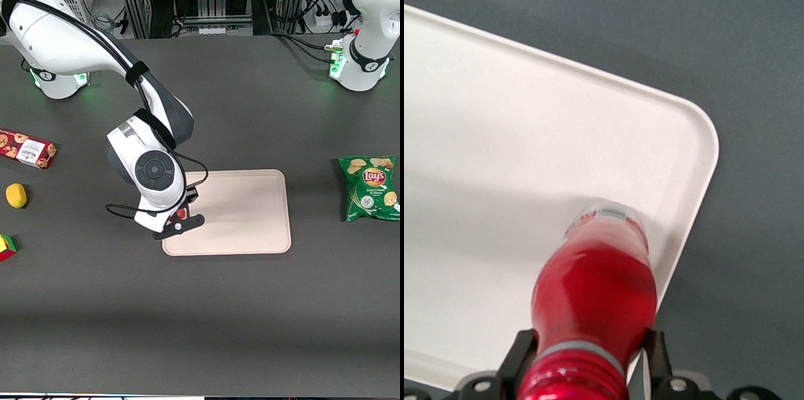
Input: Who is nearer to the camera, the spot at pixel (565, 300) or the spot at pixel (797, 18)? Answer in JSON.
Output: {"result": "spot at pixel (565, 300)"}
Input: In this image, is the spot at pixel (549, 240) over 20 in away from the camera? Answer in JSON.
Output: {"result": false}
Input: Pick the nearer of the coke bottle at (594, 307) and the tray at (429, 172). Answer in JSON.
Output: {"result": "coke bottle"}
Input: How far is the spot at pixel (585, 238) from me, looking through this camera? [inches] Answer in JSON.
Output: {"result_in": 6.9}
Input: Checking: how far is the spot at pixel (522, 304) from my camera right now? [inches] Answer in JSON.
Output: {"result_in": 12.0}
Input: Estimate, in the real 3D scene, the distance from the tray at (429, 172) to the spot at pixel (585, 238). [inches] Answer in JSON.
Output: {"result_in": 6.3}
